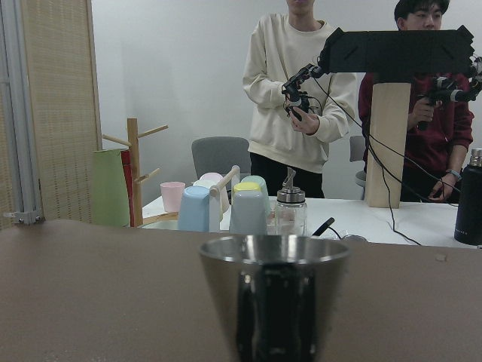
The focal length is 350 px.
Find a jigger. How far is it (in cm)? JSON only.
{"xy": [260, 305], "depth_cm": 23.1}
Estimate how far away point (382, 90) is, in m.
1.077
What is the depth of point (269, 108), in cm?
157.8
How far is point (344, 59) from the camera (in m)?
1.073
